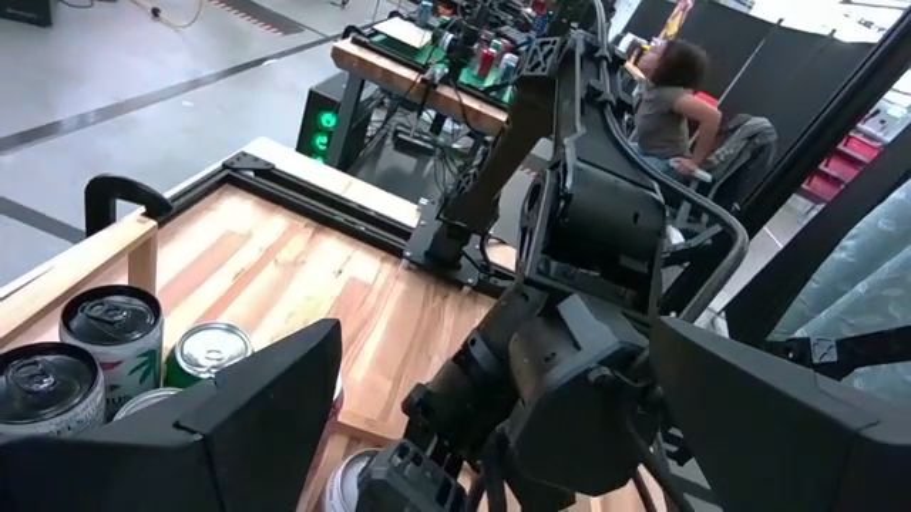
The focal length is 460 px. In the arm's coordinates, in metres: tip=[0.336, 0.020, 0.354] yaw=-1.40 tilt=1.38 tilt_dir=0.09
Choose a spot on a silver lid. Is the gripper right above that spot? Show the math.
Silver lid: at (214, 346)
Going straight down, the gripper lands: below the picture
Gap right in the picture ≈ -0.122 m
Gap up in the picture ≈ 0.180 m
Picture right, in the arm's axes = (cos(yaw), sin(yaw)) = (cos(-1.40), sin(-1.40)) = (0.170, -0.985)
Picture up, in the arm's axes = (-sin(yaw), cos(yaw)) = (0.985, 0.170)
Move = gap right × picture right + gap up × picture up = -0.122 × (0.170, -0.985) + 0.180 × (0.985, 0.170) = (0.157, 0.151) m
Target = tip + move = (0.336, 0.020) + (0.157, 0.151) = (0.493, 0.171) m
Distance to move = √(0.157² + 0.151²) = 0.218 m
Lined up (within 0.02 m)? 0.218 ≥ 0.02, so no
